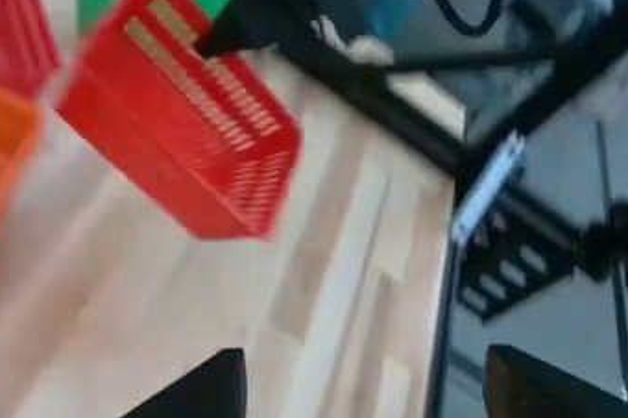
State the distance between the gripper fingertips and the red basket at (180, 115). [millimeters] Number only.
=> 358
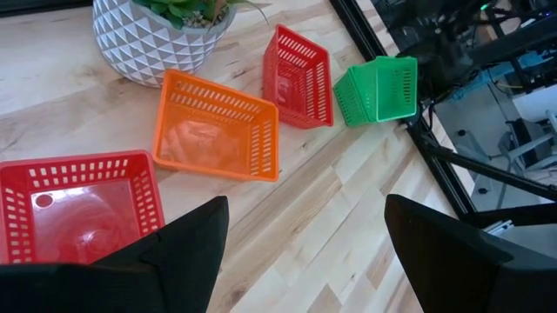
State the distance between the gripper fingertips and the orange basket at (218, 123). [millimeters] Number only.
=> 318
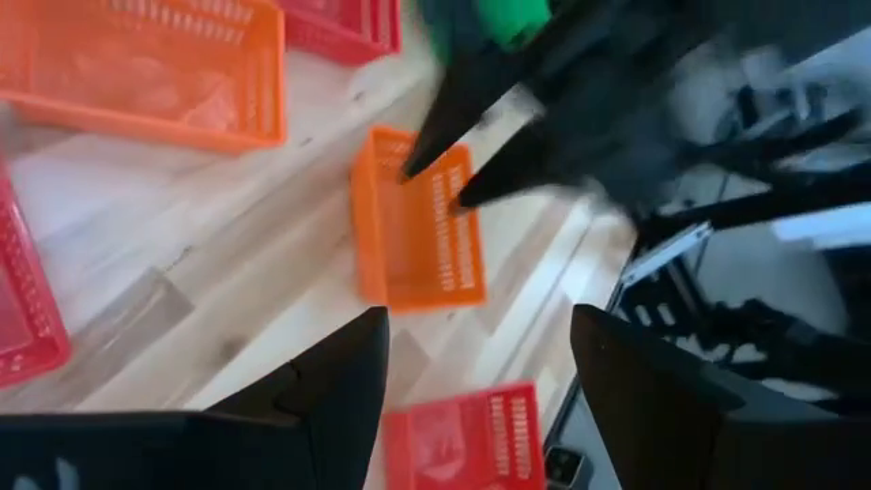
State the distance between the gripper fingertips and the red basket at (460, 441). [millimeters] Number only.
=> 367
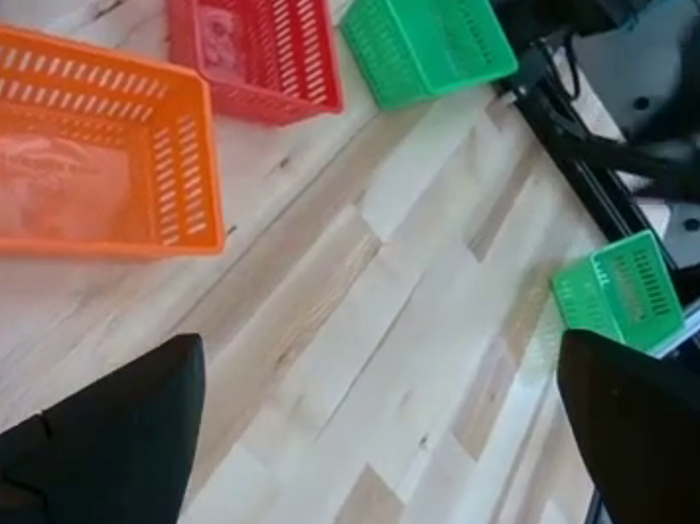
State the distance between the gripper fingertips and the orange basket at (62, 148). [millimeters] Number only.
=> 321
